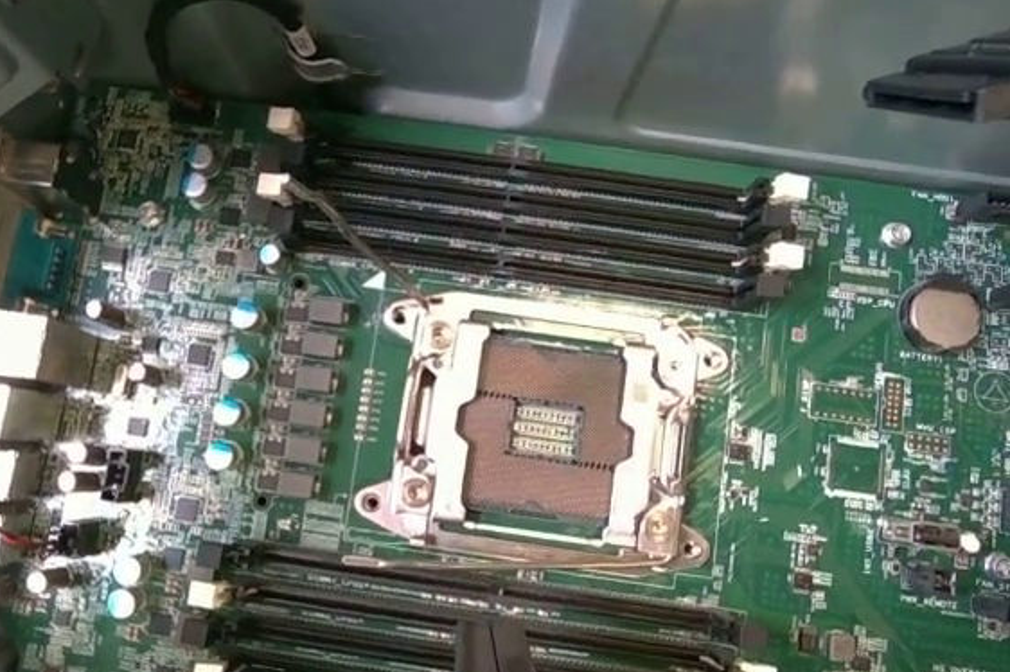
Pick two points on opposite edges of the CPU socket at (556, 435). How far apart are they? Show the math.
True size ≈ 8.2 cm
Edge pixels: (400, 419), (684, 448)
Apparent size = √((684 - 400)² + (448 - 419)²) = 285 px
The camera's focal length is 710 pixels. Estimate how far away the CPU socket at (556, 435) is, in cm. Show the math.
Distance = focal length · true size / apparent size = 710 · 8.2 / 285 = 20.4 cm
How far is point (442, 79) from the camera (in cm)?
20.8
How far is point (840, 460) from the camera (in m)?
0.207
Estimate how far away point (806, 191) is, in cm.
19.8
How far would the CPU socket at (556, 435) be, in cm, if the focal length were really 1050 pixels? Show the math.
Distance = focal length · true size / apparent size = 1050 · 8.2 / 285 = 30.2 cm
